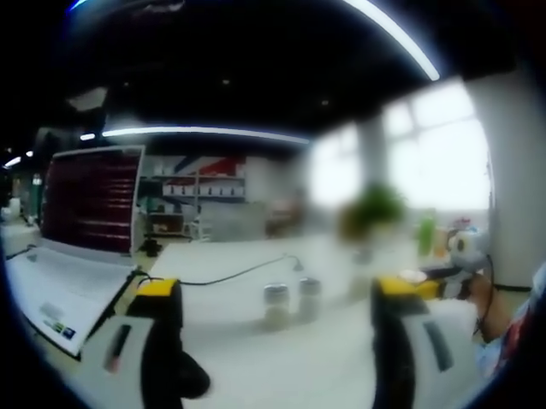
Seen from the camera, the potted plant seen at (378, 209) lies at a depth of 0.94 m.
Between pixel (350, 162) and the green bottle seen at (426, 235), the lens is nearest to the green bottle seen at (426, 235).
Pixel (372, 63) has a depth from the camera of 1.47 m.
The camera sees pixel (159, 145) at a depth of 4.29 m.
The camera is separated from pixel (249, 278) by 0.54 m.
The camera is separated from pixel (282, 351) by 0.22 m.
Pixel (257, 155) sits 5.34 m from the camera.
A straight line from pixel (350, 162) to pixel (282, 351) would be 3.48 m long.
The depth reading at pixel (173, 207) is 4.41 m.
